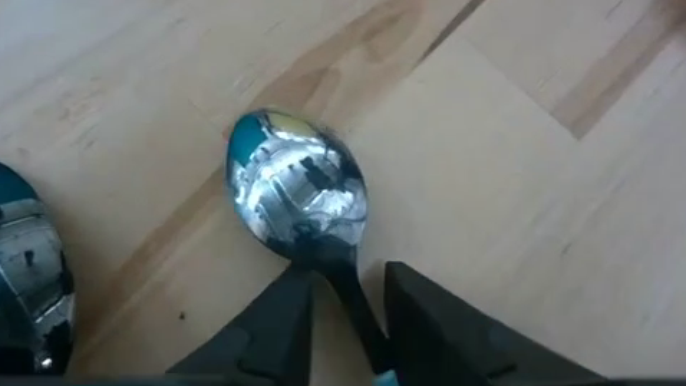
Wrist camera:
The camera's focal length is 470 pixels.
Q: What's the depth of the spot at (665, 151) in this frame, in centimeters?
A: 12.6
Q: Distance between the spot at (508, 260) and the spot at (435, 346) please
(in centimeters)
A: 5.2
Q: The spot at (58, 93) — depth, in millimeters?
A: 108
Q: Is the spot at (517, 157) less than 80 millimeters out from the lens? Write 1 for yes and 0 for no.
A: 0
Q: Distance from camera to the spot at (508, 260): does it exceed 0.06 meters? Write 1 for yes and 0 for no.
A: 1
